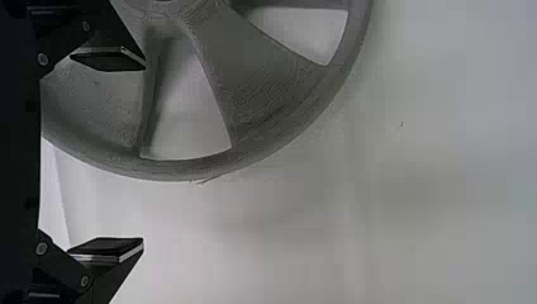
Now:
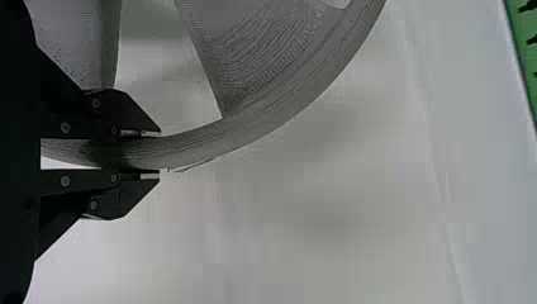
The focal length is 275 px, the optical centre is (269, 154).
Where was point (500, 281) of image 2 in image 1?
out of view
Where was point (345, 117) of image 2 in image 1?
out of view
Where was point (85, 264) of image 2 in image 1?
[213, 283]
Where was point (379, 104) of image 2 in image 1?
out of view
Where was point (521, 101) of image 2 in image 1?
out of view
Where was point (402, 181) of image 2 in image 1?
out of view
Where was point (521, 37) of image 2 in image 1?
out of view
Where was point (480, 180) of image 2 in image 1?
out of view
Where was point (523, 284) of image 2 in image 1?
out of view
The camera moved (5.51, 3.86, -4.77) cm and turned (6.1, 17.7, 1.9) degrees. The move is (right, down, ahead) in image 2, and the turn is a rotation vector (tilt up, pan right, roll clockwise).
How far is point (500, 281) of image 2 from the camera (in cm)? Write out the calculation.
Match in image 1: out of view, so can't triangulate
Estimated depth ≈ 37.0 cm
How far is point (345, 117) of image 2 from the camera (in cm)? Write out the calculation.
Match in image 1: out of view, so can't triangulate
Estimated depth ≈ 32.4 cm
